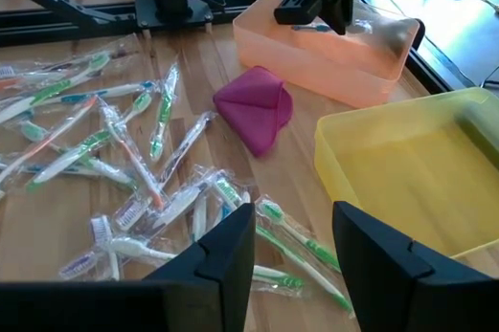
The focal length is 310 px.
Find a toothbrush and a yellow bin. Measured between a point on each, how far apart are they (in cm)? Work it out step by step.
Toothbrush: at (268, 208), depth ≈ 33.1 cm
Yellow bin: at (434, 160), depth ≈ 40.6 cm
Difference across the image ≈ 22.4 cm
Depth difference = 40.6 - 33.1 = 7.5 cm
Total distance = √(difference across the image² + depth difference²) = √(22.4² + 7.5²) = 23.6 cm
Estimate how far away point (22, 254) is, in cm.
29.9
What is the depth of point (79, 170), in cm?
35.1
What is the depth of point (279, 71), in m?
0.473
